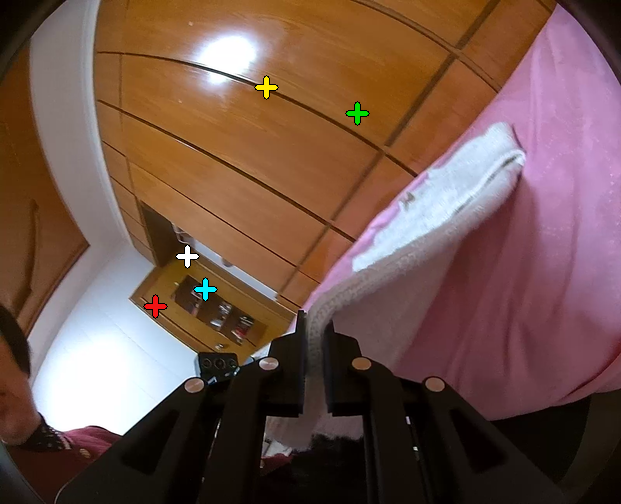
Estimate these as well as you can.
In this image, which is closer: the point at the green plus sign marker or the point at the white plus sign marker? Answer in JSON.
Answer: {"answer": "point at the green plus sign marker"}
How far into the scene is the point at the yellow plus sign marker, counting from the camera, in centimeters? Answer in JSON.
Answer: {"answer_cm": 55}
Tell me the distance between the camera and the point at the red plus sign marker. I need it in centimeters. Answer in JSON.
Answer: {"answer_cm": 244}
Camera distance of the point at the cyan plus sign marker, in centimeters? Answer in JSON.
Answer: {"answer_cm": 271}
